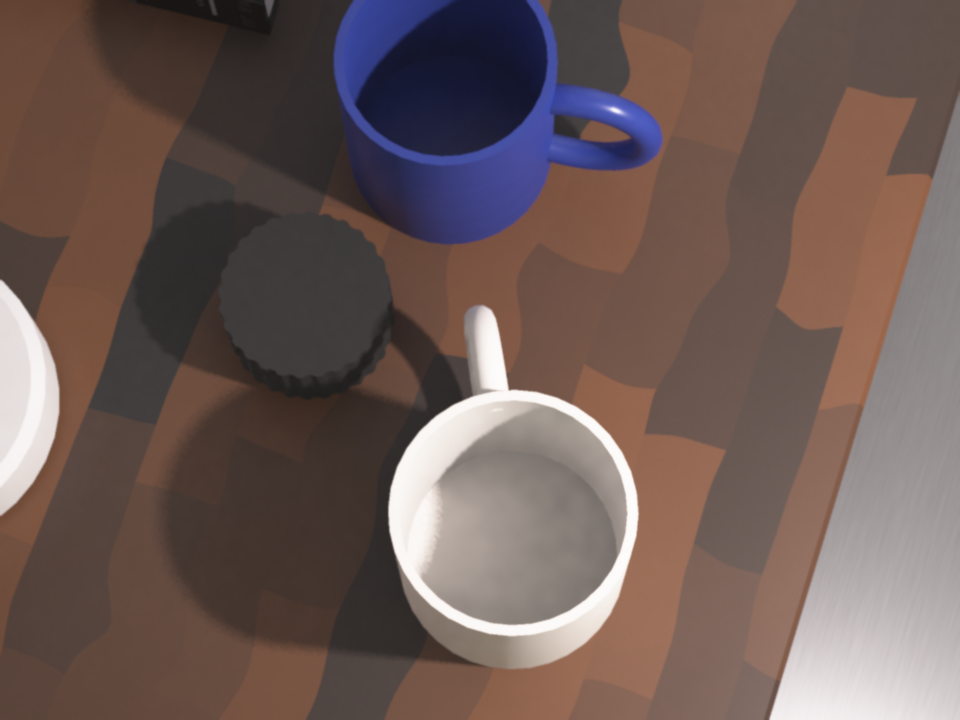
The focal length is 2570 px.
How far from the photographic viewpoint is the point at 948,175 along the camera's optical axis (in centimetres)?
179.8

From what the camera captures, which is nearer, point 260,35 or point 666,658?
point 666,658

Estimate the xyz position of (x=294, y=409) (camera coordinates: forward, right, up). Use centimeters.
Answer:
(87.3, -6.3, -1.7)

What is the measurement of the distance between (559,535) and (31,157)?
227 millimetres

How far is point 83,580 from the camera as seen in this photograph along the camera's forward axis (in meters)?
0.86

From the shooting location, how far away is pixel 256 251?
2.800 feet

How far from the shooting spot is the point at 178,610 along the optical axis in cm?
85.6

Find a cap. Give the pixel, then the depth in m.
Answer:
(307, 305), 0.849 m

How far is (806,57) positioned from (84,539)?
300 mm

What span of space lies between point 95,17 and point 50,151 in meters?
0.05

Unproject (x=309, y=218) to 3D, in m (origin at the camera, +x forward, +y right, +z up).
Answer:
(0.856, -0.057, 0.047)

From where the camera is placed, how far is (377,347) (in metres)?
0.86

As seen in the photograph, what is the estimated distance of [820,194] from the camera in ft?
2.92

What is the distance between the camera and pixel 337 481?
866mm

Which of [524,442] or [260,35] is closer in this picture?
[524,442]

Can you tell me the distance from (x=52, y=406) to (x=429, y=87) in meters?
0.17

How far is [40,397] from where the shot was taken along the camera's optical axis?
84.1 centimetres
